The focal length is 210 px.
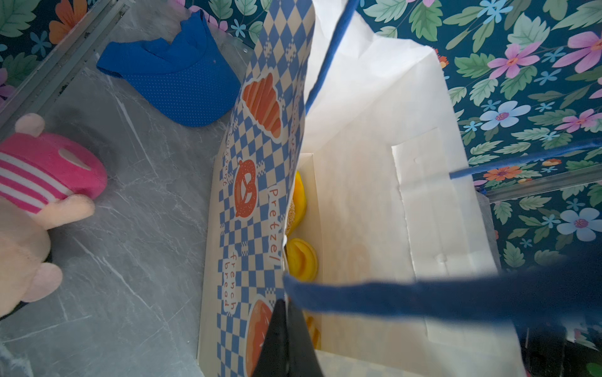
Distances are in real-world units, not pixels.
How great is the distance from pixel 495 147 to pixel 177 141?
805mm

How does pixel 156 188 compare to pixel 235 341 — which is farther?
pixel 156 188

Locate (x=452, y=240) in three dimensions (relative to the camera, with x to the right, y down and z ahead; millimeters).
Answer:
(123, 36, 158)

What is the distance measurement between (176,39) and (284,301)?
1.364ft

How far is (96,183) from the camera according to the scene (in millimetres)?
244

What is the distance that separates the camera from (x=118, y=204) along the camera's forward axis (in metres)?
0.285

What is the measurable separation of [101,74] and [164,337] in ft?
1.224

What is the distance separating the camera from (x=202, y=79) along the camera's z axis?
1.165 ft

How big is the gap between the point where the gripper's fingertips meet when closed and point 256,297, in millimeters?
44

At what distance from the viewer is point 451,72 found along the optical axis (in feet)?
1.467

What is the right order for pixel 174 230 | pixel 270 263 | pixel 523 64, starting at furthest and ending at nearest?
1. pixel 523 64
2. pixel 174 230
3. pixel 270 263

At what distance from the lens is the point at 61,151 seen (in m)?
0.220

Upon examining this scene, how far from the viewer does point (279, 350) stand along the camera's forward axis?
6.5 cm

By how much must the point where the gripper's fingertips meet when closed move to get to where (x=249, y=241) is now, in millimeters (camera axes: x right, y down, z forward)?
(-28, -17, 53)

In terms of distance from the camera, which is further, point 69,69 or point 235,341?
point 69,69

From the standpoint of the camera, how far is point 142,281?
0.272m

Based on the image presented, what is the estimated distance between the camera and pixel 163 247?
0.292 m

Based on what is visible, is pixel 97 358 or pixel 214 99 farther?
pixel 214 99

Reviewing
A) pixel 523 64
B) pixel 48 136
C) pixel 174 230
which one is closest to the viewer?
pixel 48 136

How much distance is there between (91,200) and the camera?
0.229 metres

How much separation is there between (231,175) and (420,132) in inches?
6.58

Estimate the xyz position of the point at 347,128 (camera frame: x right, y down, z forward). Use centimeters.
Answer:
(7.0, -7.1, 25.9)

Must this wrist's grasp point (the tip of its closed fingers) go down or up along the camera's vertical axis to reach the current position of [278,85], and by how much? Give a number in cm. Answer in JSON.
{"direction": "up", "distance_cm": 10.9}

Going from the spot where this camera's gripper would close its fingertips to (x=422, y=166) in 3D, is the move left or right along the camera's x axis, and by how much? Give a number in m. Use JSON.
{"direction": "right", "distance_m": 0.113}

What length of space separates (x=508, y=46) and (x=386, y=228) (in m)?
0.457

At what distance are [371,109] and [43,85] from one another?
0.440 m

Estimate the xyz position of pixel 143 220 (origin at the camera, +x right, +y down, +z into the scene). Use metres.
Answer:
(-0.205, 0.039, 0.292)
